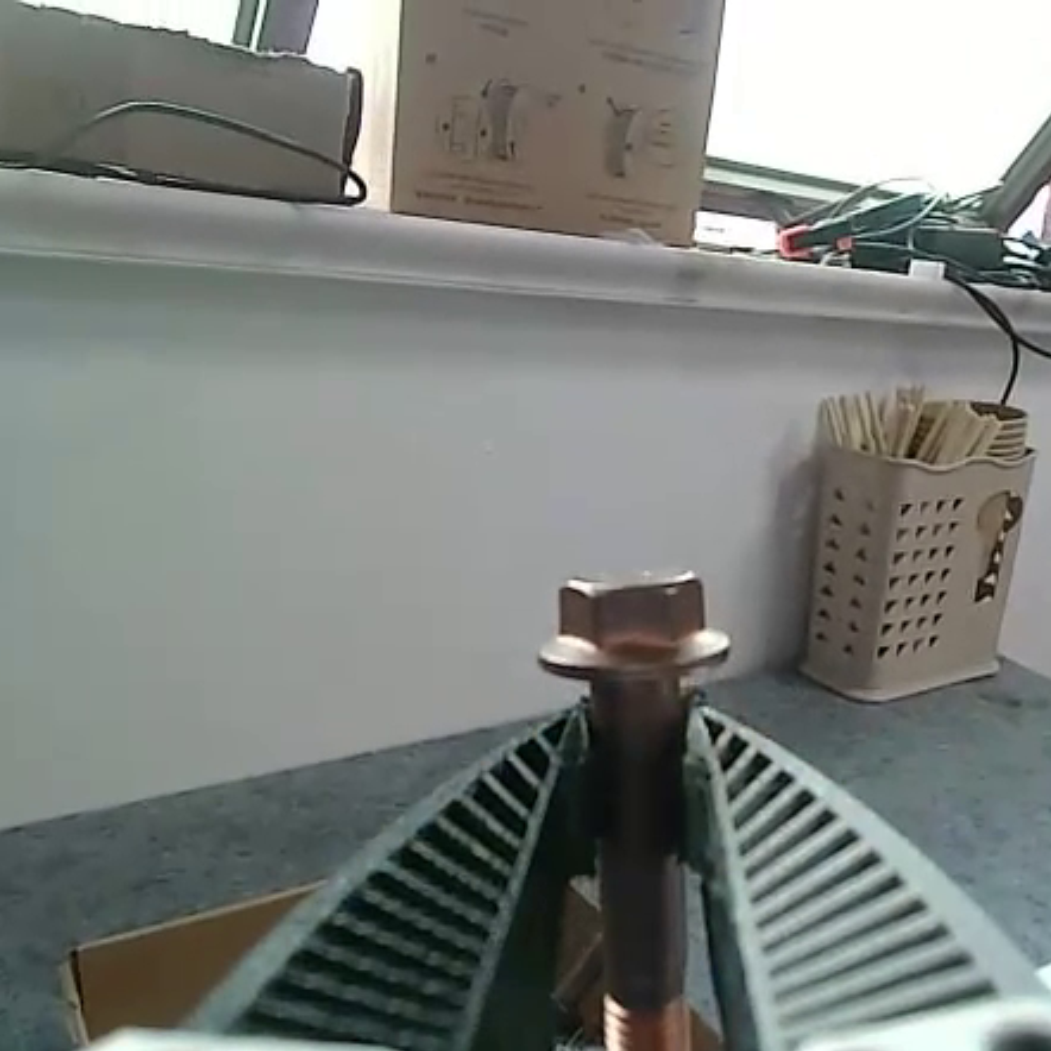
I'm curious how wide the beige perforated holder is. Probably around 126 millimetres.
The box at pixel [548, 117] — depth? Roughly 517 millimetres from the viewpoint.
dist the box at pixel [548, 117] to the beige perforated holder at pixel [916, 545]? The distance is about 304 millimetres.
